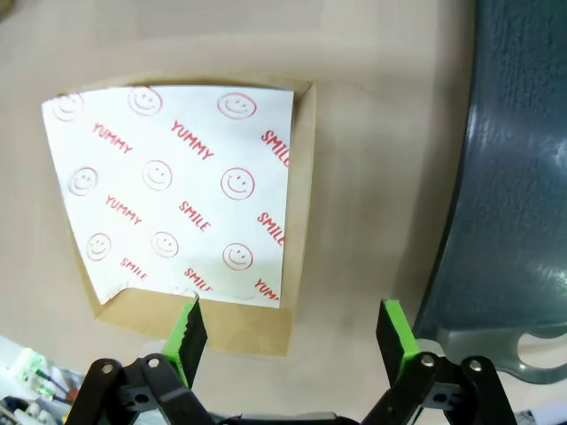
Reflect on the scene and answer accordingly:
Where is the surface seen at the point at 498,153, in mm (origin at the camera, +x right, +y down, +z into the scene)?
(109, -34, 140)

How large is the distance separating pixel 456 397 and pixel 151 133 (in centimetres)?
17.1

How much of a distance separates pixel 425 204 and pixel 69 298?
0.867 ft

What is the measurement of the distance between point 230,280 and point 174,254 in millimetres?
38

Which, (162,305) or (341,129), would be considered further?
(162,305)

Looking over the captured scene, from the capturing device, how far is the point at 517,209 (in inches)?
5.88

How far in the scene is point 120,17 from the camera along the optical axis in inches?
5.26

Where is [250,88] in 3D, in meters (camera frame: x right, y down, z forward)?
(-0.016, -0.057, 0.131)

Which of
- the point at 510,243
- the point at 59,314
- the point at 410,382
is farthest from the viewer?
the point at 59,314

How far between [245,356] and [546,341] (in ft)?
0.786

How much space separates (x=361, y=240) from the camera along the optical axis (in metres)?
0.170

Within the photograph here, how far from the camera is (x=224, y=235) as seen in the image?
17.6 centimetres

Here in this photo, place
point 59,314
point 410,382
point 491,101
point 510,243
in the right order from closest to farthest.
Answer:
point 410,382, point 491,101, point 510,243, point 59,314

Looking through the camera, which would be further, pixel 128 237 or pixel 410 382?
pixel 128 237

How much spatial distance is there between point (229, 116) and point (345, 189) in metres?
0.068

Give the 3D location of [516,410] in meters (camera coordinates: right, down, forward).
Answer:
(0.237, 0.198, 0.230)

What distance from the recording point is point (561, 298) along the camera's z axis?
169 millimetres

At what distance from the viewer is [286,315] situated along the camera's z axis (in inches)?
7.40

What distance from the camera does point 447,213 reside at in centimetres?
15.8

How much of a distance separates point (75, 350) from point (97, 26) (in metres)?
0.269

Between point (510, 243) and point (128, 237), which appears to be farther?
point (128, 237)

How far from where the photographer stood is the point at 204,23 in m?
0.134

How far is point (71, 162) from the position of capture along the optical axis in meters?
0.139
